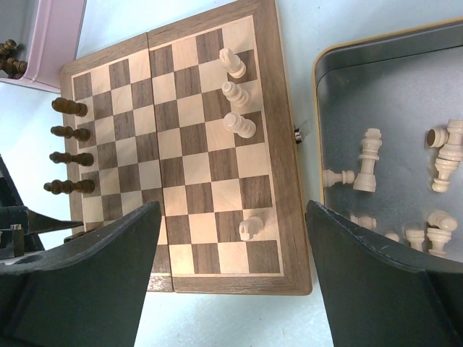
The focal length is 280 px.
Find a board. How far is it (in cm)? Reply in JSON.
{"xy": [161, 146], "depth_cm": 30.3}
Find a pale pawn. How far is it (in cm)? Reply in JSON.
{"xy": [230, 61], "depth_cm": 24.1}
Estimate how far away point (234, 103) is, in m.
0.261
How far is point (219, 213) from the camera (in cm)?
27.9
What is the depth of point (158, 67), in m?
0.305
